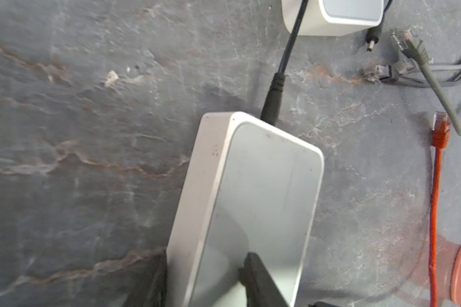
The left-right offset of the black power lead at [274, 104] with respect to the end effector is 3.8 centimeters to the right.
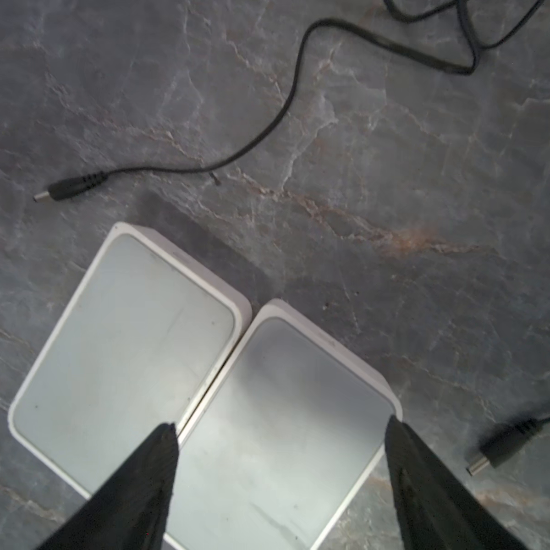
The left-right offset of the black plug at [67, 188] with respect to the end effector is 10.4 centimeters to the left.
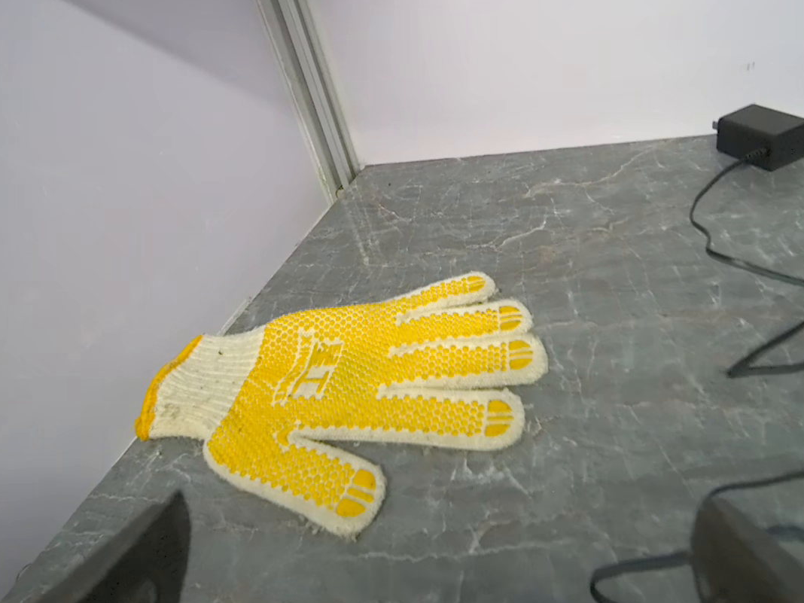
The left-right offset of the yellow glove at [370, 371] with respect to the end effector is 3.0 centimeters to the left.
